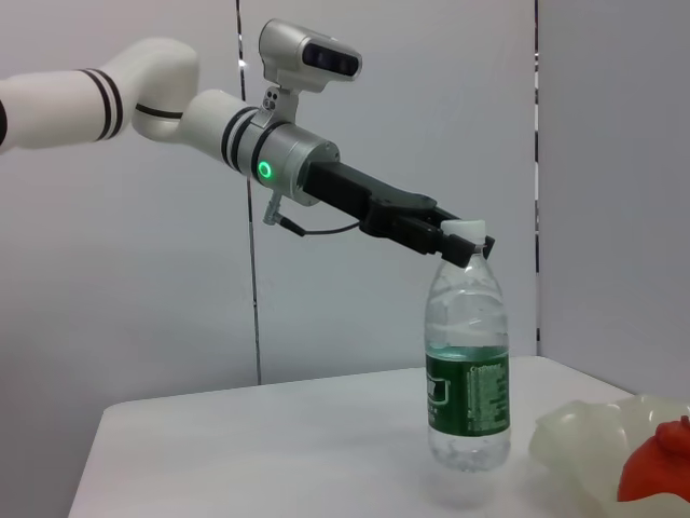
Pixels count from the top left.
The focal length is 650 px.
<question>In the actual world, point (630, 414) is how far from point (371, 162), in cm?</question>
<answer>About 46.4 cm.</answer>
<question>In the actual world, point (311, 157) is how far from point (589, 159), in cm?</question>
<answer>About 43.3 cm.</answer>
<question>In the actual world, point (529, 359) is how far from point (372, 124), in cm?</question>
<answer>About 39.6 cm.</answer>
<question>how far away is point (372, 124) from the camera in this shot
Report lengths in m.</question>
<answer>About 0.872 m.</answer>
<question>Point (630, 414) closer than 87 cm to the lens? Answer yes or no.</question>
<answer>Yes.</answer>
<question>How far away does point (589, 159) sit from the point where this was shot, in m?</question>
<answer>About 0.808 m.</answer>
